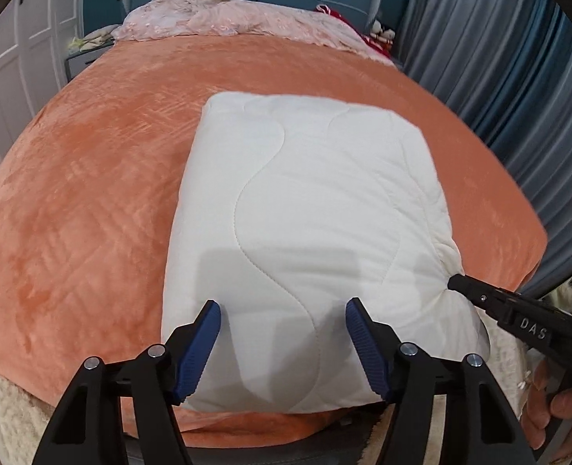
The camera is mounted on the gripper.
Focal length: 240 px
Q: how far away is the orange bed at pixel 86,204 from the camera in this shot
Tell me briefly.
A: Roughly 9.6 in.
